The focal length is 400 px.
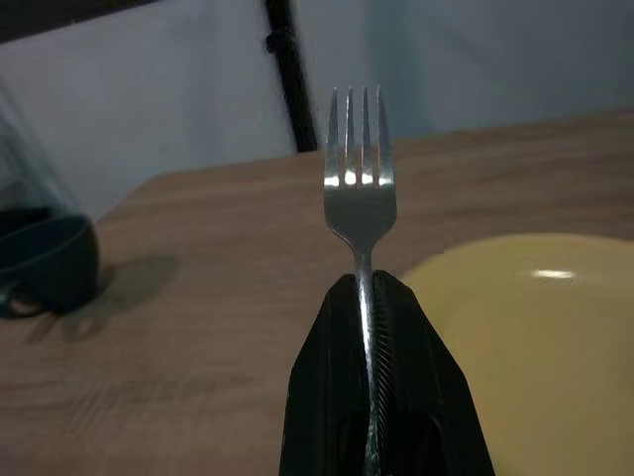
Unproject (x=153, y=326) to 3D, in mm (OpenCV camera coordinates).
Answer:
(-116, 68, 284)

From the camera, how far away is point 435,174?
396 millimetres

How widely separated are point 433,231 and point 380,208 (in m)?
0.200

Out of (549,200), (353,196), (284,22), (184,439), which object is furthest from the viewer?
(284,22)

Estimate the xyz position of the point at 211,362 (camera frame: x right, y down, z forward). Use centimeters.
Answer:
(-6.4, 7.9, 24.2)

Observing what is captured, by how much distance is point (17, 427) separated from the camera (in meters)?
0.230

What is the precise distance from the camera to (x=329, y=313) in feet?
0.272

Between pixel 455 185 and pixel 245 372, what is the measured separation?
0.248 m

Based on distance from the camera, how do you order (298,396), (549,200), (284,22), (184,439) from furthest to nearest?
(284,22) > (549,200) > (184,439) > (298,396)

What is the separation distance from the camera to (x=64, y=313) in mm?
316

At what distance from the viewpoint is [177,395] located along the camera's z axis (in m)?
0.226

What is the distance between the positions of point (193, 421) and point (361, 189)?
0.159 m

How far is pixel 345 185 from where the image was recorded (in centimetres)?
13.0

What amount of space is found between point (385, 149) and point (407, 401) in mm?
93

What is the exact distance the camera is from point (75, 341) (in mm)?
288

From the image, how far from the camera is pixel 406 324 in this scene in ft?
0.262

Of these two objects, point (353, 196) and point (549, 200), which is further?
point (549, 200)

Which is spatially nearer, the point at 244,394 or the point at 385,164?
the point at 385,164

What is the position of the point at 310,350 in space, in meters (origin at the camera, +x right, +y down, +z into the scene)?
(-0.001, 0.022, 0.076)

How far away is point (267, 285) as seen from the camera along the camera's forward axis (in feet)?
0.973

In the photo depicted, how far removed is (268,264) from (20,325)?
0.668 feet

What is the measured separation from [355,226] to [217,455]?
0.463 feet

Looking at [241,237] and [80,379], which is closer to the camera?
[80,379]
